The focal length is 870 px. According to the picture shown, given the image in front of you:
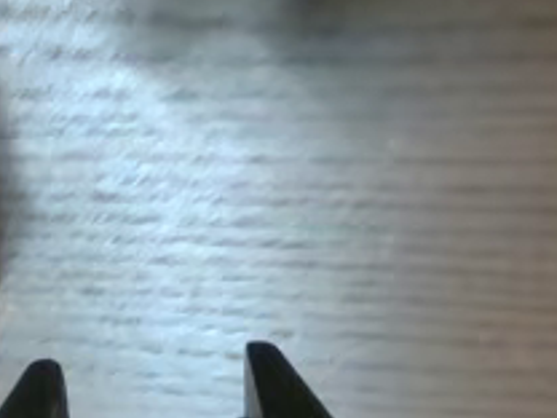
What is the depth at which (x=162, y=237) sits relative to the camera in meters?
0.133

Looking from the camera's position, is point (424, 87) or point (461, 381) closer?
point (424, 87)

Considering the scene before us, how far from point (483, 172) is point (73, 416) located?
0.085 meters

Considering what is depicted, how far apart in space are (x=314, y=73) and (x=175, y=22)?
0.064 ft

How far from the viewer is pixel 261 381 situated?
0.280 ft

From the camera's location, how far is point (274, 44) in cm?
11.2

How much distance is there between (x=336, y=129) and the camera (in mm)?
121

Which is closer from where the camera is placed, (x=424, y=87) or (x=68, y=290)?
(x=424, y=87)

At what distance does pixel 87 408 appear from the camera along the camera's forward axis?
0.520 ft

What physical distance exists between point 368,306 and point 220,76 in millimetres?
47

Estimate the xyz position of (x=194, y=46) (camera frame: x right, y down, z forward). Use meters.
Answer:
(-0.011, -0.021, 0.112)

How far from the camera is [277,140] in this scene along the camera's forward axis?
122 millimetres

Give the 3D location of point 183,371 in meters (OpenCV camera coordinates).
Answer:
(-0.017, 0.027, 0.152)

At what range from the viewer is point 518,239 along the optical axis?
5.26 inches

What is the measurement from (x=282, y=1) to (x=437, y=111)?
0.026m

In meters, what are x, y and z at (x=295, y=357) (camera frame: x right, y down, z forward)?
(0.002, 0.024, 0.150)

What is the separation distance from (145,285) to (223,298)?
0.041 ft

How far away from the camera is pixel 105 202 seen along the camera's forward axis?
0.420 feet

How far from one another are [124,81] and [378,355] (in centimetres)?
6.4

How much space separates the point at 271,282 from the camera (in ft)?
0.454
